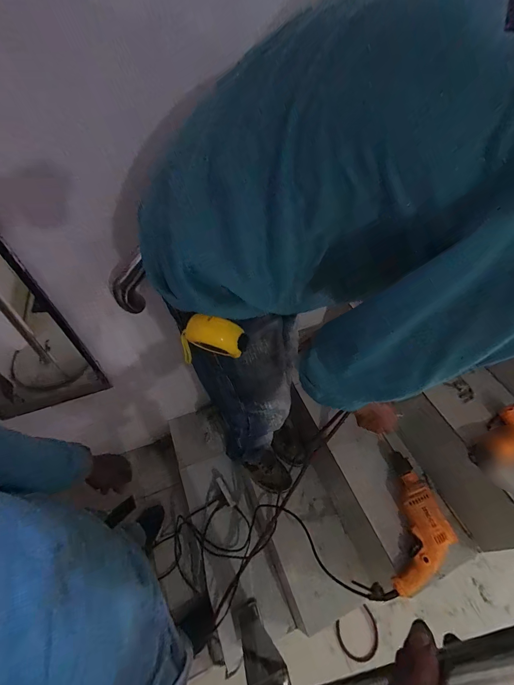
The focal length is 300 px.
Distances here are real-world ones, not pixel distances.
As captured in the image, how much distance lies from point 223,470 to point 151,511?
374 mm

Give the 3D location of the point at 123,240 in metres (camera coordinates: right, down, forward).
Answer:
(-0.269, -0.207, 0.604)

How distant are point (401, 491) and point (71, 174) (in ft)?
3.295

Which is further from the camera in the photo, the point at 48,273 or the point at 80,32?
the point at 48,273

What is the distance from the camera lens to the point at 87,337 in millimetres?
871

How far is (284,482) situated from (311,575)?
0.248m

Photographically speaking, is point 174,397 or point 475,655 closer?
point 475,655

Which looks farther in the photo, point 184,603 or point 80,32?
point 184,603

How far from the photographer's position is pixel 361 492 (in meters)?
0.861

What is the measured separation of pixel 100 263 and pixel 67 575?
0.581 metres

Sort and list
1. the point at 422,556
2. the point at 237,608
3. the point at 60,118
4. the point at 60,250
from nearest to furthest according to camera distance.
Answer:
the point at 60,118 → the point at 60,250 → the point at 422,556 → the point at 237,608

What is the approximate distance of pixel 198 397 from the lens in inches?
49.40

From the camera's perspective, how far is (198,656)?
97.6 centimetres

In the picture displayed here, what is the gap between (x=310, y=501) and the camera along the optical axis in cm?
100.3

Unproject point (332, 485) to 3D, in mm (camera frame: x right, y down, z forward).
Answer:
(252, 477, 997)

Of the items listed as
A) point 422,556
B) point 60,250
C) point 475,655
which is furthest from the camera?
point 422,556

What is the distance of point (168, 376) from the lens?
3.591ft

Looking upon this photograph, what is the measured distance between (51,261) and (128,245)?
0.628 ft

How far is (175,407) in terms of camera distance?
1270mm

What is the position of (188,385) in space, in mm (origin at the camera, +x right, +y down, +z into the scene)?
(-268, 170, 1168)

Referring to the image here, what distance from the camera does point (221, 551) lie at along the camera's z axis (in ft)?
3.508

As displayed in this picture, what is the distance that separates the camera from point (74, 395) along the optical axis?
978mm

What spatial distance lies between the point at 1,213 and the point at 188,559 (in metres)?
1.262
